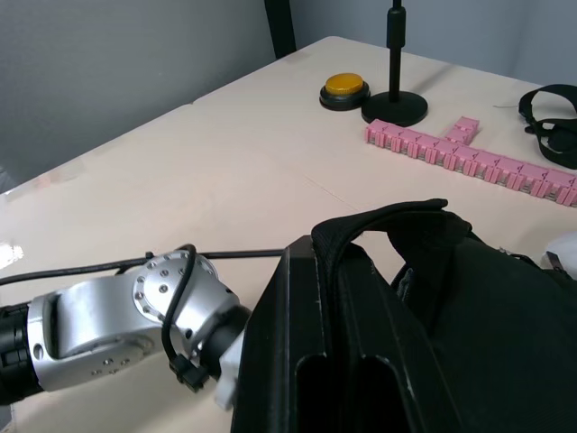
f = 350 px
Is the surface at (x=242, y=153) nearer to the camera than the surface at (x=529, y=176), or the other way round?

Between the surface at (x=529, y=176) and the surface at (x=242, y=153), the one closer to the camera is the surface at (x=529, y=176).

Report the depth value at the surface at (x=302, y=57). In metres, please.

The depth at the surface at (x=302, y=57) is 0.767 meters.

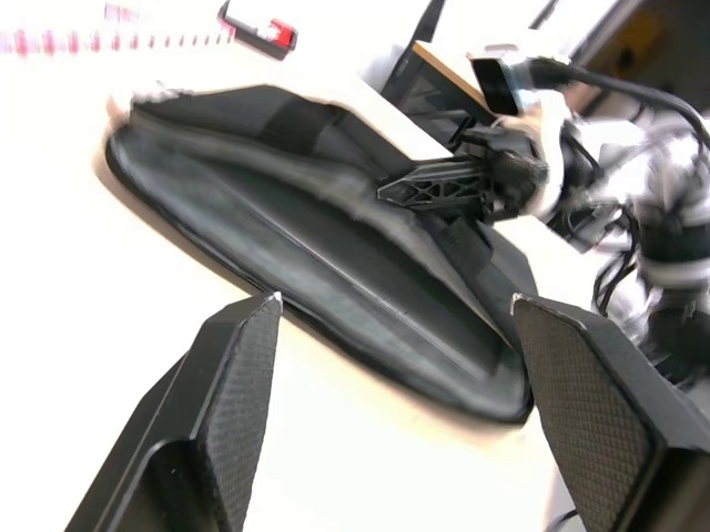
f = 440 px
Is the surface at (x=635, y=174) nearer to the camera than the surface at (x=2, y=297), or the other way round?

Between the surface at (x=2, y=297) and the surface at (x=635, y=174), the one closer to the camera is the surface at (x=2, y=297).

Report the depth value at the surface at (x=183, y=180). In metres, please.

The depth at the surface at (x=183, y=180) is 0.308 meters.

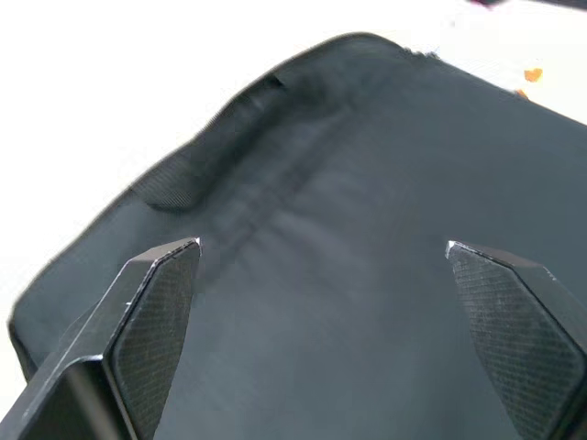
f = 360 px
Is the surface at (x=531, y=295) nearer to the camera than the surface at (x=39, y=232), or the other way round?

Between the surface at (x=39, y=232) and the surface at (x=531, y=295), the one closer to the camera is the surface at (x=531, y=295).

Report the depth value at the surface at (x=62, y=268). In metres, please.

The depth at the surface at (x=62, y=268) is 0.239 meters.

